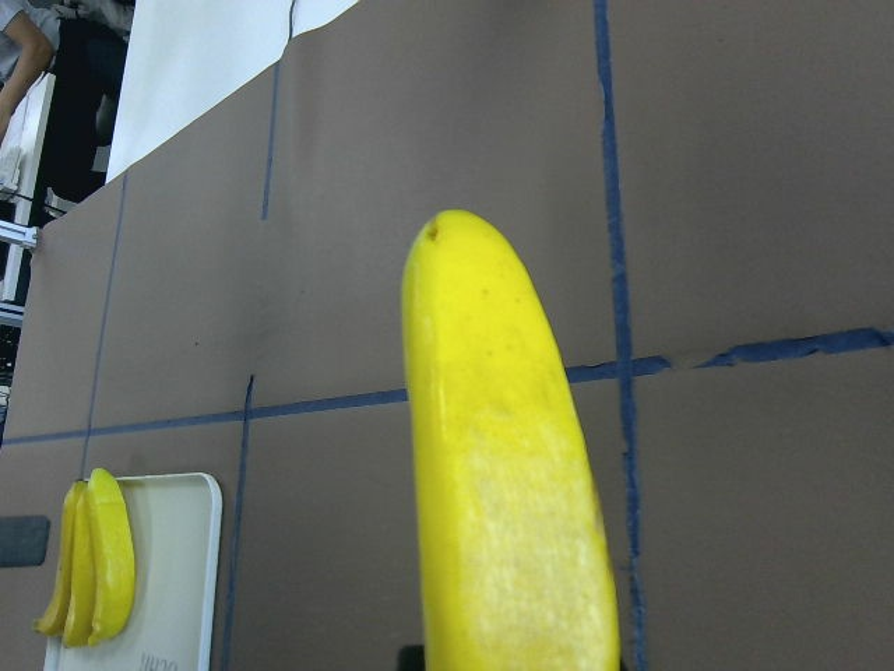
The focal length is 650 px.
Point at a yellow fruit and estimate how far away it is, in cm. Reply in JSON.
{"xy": [513, 548], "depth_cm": 11.8}
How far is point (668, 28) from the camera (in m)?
0.402
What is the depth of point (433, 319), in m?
0.139
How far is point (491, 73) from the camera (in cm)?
49.8
